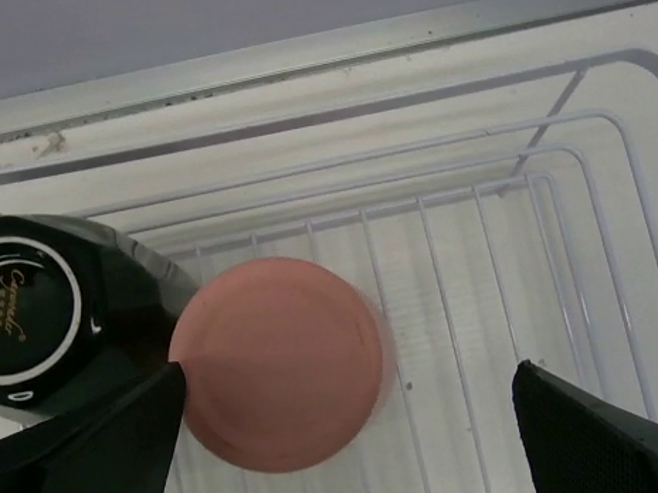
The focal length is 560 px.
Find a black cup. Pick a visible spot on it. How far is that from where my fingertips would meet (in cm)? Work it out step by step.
Where the fingertips would meet: pixel (343, 360), depth ≈ 14.9 cm
Black cup: pixel (48, 312), depth ≈ 17.3 cm
Ahead = object depth - fingertip depth = 17.3 - 14.9 = 2.4 cm
Right of the fingertips ≈ -9.2 cm
Down from the fingertips ≈ -1.2 cm
Straight-line distance = √(ahead² + right² + down²) = √(2.4² + (-9.2)² + (-1.2)²) = 9.6 cm
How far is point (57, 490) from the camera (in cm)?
8.1
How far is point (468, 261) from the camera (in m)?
0.315
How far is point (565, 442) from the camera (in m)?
0.116
